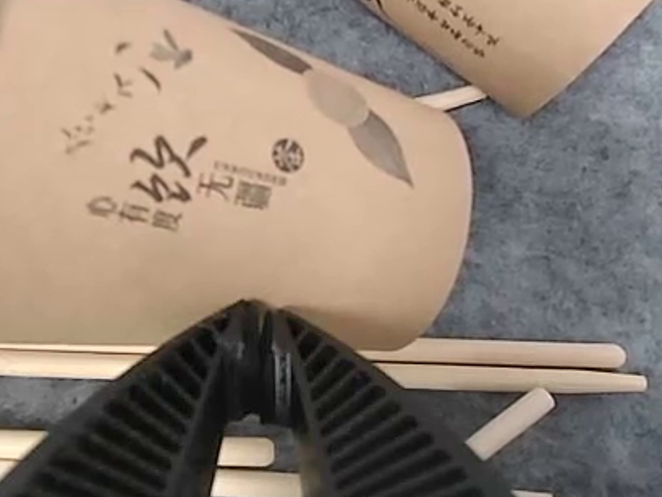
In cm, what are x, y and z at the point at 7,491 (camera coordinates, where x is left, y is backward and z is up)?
(3.6, -8.3, -2.7)

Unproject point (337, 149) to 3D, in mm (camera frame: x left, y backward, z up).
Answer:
(-1, -118, 16)

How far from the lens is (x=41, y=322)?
11.3cm

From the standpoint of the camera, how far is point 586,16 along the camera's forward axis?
153 millimetres

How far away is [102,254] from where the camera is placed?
0.107 m

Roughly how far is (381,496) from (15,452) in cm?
9.4

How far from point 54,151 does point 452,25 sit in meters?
0.103

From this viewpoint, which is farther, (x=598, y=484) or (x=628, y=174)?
(x=628, y=174)

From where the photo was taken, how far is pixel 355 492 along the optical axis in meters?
0.090

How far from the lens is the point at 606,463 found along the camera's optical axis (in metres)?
0.174

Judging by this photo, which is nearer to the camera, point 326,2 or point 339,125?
point 339,125

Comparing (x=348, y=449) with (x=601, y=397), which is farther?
(x=601, y=397)

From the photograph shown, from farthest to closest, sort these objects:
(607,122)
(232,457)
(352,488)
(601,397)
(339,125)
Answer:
(607,122)
(601,397)
(232,457)
(339,125)
(352,488)

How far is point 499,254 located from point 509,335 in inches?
0.78

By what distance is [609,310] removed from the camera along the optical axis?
18.5 cm

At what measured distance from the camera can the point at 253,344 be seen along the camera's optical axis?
0.387 ft

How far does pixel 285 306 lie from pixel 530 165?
0.093m

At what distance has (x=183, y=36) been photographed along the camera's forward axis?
0.352 ft

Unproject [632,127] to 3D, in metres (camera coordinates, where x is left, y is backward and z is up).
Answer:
(-0.081, -0.201, 0.033)

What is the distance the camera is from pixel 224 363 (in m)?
0.112

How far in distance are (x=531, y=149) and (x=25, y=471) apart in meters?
0.149

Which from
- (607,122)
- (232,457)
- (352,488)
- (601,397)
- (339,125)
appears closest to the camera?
(352,488)

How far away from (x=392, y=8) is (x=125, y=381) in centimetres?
11.4
